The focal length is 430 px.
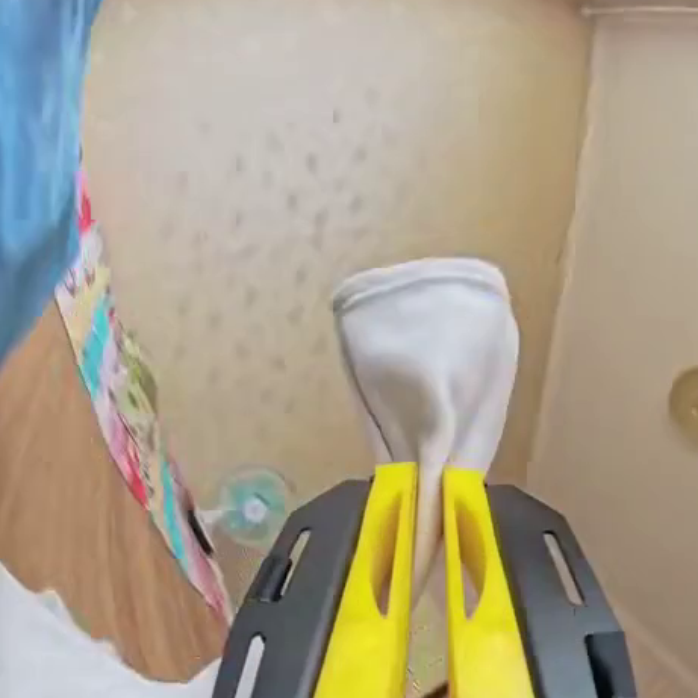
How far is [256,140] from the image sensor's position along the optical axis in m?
1.945

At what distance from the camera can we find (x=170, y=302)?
79.97 inches

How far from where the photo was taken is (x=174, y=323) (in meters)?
2.069

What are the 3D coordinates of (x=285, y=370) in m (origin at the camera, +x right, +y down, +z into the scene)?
(-0.351, 0.108, 2.393)

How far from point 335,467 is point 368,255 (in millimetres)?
1343

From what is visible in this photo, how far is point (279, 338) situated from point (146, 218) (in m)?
0.902

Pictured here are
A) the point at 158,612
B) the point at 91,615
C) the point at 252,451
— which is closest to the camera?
the point at 91,615

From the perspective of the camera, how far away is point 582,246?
287.2cm

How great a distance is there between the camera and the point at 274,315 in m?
2.269

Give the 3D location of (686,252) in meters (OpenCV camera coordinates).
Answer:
(1.979, -0.745, 2.116)

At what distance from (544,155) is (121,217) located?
7.972ft

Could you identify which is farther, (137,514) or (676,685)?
(676,685)

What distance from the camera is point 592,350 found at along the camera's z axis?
2.906 metres

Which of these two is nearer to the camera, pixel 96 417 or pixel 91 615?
pixel 91 615

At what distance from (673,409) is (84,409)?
3125 millimetres

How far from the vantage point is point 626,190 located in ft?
8.041

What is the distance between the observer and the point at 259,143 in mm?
1955

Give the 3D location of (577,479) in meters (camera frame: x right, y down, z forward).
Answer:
(1.944, 1.041, 3.169)

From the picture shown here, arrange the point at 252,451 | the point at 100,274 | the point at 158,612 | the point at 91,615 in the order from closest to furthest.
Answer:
the point at 91,615
the point at 158,612
the point at 100,274
the point at 252,451

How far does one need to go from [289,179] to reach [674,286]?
7.593ft

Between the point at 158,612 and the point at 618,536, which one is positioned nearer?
the point at 158,612

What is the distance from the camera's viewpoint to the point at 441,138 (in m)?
2.272

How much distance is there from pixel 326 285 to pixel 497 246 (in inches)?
45.55
